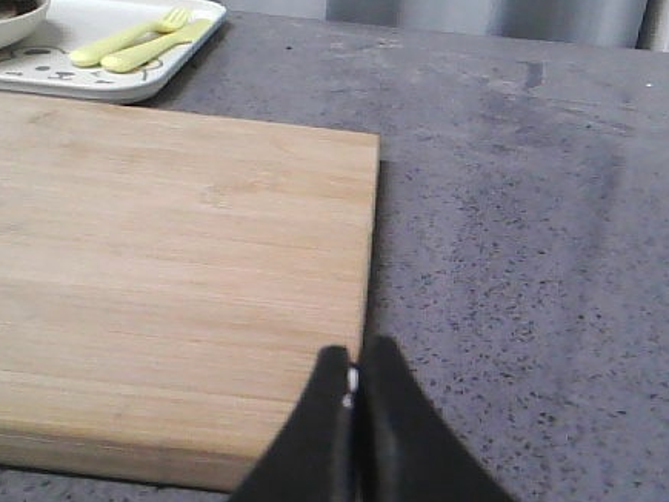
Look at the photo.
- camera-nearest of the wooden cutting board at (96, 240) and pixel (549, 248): The wooden cutting board at (96, 240).
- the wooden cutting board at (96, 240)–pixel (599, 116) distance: 0.37 meters.
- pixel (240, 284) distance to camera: 0.27 meters.
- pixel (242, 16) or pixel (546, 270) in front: Pixel (546, 270).
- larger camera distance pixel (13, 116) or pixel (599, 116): Pixel (599, 116).
